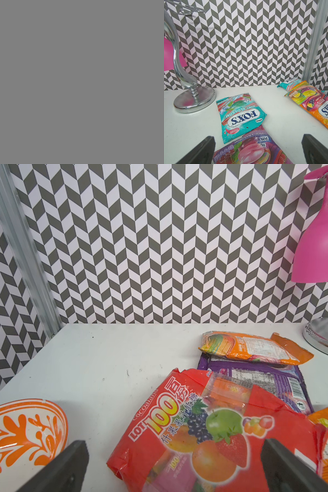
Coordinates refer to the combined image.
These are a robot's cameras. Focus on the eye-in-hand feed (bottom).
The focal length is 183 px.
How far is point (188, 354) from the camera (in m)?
0.36
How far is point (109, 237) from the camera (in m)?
0.39
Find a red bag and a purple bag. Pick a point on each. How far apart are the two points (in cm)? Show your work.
Red bag: pixel (200, 428), depth ≈ 18.0 cm
Purple bag: pixel (271, 382), depth ≈ 26.0 cm
Gap across the image ≈ 11.8 cm
Depth gap = 26.0 − 18.0 = 8.0 cm
Distance = √(gap across the image² + depth gap²) = √(11.8² + 8.0²) = 14.3 cm
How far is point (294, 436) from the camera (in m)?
0.17
